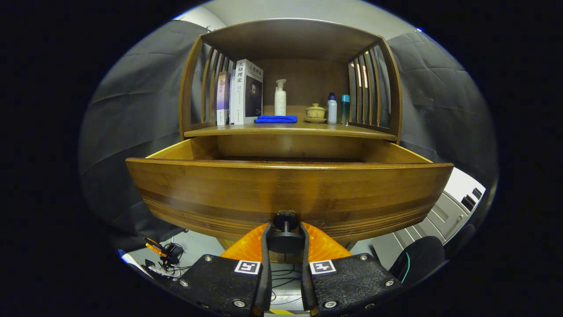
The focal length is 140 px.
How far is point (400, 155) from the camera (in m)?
0.236
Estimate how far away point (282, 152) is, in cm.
43.4
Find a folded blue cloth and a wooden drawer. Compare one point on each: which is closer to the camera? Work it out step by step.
Folded blue cloth: at (276, 119), depth ≈ 46.8 cm
Wooden drawer: at (287, 191), depth ≈ 13.4 cm
Depths: 13.4 < 46.8
Closer to the camera: wooden drawer
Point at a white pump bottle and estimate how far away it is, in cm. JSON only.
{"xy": [280, 97], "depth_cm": 47.4}
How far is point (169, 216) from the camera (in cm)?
16.3
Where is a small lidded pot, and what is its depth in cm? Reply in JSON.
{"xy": [315, 112], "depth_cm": 47.3}
